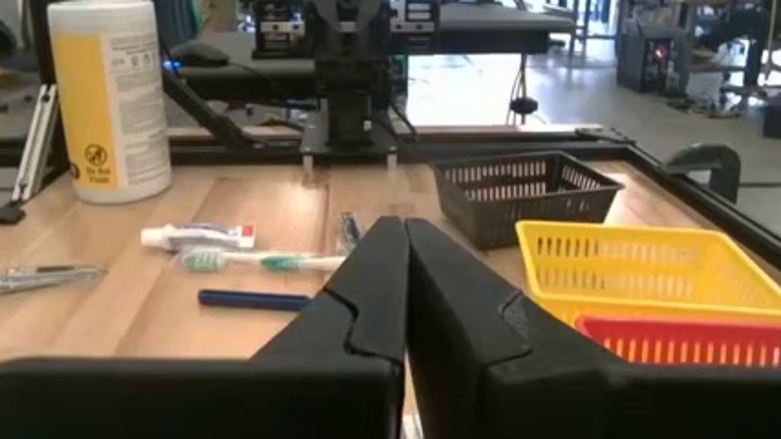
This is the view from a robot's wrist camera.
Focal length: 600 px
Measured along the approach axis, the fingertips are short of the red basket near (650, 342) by 17.5 centimetres.
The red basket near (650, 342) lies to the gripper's right.
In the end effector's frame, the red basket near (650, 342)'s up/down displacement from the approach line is 16.8 centimetres down.
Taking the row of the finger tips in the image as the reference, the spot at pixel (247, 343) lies below it.
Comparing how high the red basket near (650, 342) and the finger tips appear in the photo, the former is lower.
